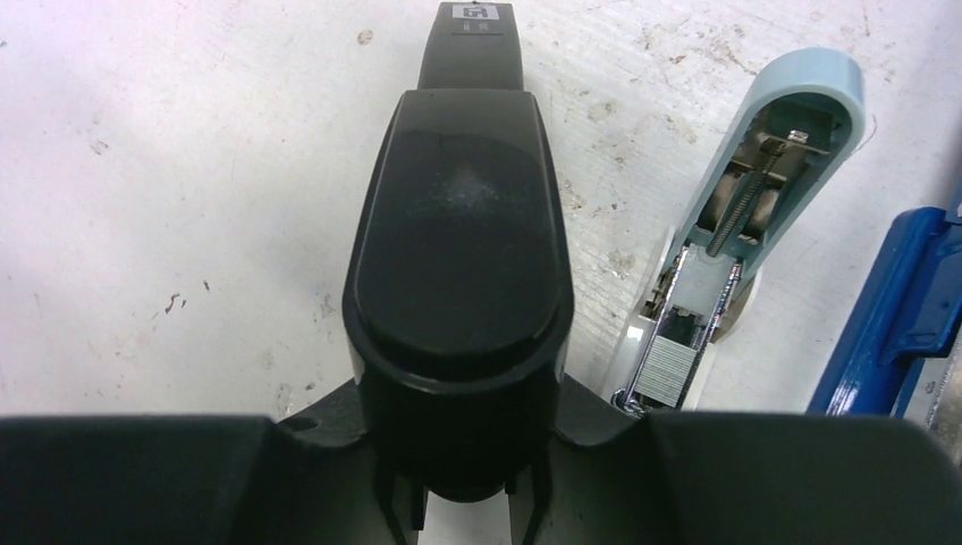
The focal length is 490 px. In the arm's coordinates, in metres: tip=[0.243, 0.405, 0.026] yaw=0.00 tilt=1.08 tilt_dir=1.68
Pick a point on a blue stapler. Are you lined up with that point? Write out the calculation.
Blue stapler: at (893, 371)
Where the gripper would land, going straight down: (467, 332)
Error right in the image ~ 0.118 m
Error up in the image ~ -0.012 m
Image right, in the arm's axes = (cos(yaw), sin(yaw)) = (cos(0.00), sin(0.00)) = (1.000, 0.000)
Image up, in the arm's axes = (-sin(yaw), cos(yaw)) = (0.000, 1.000)
Move = error right * image right + error up * image up = 0.118 * (1.000, 0.000) + (-0.012) * (0.000, 1.000) = (0.118, -0.012) m
New position = tip + move = (0.243, 0.405) + (0.118, -0.012) = (0.361, 0.393) m
Distance to move = sqrt(0.118**2 + (-0.012)**2) = 0.119 m
Lined up (within 0.02 m)? 0.119 >= 0.02, so no
